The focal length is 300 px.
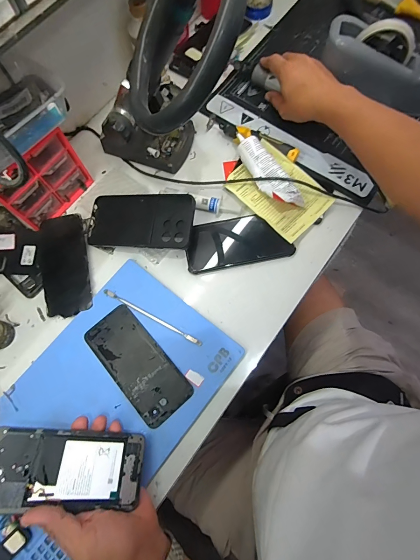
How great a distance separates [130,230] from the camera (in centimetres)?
45.2

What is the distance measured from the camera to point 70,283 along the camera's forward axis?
1.455 feet

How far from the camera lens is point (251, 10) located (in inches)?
23.92

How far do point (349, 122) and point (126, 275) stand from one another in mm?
382

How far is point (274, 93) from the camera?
0.513 m

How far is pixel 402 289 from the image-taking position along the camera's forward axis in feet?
4.022

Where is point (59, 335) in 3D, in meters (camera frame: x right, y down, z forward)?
(-0.214, 0.079, 0.428)

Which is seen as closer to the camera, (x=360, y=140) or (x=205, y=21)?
(x=360, y=140)

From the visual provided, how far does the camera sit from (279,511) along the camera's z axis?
32.9cm

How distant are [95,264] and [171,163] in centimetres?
21.0

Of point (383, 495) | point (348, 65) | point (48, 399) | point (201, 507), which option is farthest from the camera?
point (201, 507)

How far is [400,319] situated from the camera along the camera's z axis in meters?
1.192

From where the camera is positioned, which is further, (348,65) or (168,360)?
(348,65)

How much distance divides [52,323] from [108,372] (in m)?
0.114

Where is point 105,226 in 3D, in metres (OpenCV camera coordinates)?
(-0.162, -0.083, 0.467)

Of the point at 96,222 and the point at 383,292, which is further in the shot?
the point at 383,292

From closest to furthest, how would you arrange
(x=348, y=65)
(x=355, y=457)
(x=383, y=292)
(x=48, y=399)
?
(x=355, y=457)
(x=48, y=399)
(x=348, y=65)
(x=383, y=292)

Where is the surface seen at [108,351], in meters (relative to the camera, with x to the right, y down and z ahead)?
(-0.141, 0.098, 0.415)

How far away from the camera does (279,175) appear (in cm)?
46.0

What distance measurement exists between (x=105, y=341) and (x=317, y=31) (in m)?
0.698

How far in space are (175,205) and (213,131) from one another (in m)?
0.192

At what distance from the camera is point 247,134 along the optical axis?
0.495m

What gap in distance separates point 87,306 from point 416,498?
0.423m
